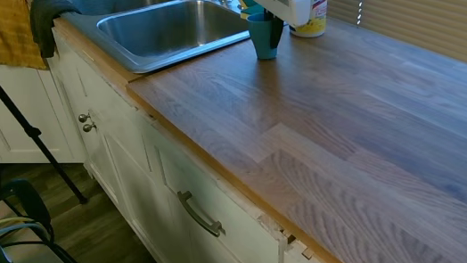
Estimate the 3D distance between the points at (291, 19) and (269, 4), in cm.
8.1
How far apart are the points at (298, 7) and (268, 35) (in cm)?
15.2
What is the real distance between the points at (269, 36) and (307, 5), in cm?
15.1
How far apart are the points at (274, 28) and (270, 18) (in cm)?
2.5
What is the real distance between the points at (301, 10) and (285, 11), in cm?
4.0
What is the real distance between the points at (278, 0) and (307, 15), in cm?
7.0
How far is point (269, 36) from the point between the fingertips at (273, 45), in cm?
2.9
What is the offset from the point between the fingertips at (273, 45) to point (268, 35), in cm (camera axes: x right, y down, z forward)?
-1.0, -2.1, -1.9
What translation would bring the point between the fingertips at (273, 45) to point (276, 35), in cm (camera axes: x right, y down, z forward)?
0.9, -1.9, -3.0
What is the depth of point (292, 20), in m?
0.714
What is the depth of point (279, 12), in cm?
74.6
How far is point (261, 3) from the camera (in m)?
0.791
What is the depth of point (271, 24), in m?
0.801
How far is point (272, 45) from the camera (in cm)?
83.4
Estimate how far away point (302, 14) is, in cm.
70.7
